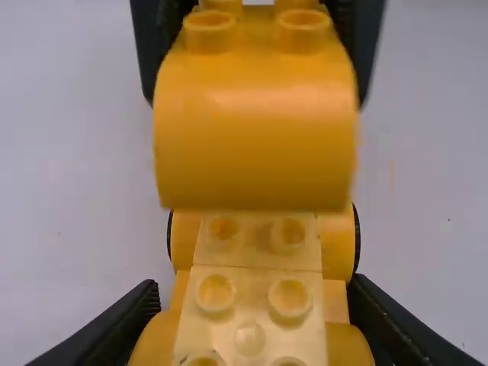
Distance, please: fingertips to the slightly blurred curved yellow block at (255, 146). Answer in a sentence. The slightly blurred curved yellow block at (255, 146) is located 0.063 m from the end effector's fingertips.
